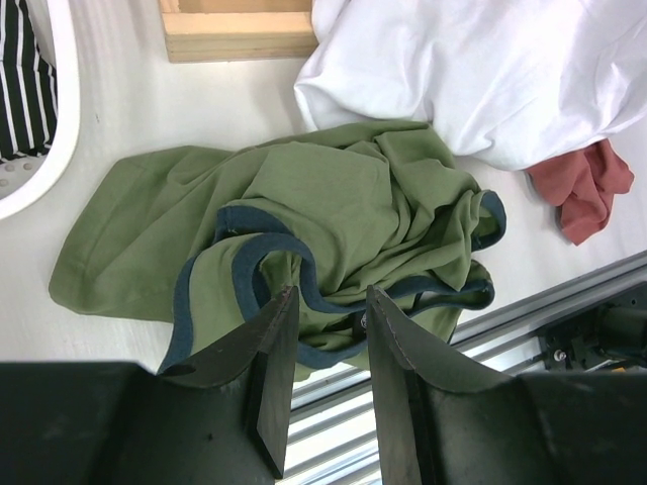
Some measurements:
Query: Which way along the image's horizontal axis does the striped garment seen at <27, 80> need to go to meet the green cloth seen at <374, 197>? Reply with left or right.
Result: Right.
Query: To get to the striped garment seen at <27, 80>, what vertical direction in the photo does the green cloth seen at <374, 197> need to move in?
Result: Up.
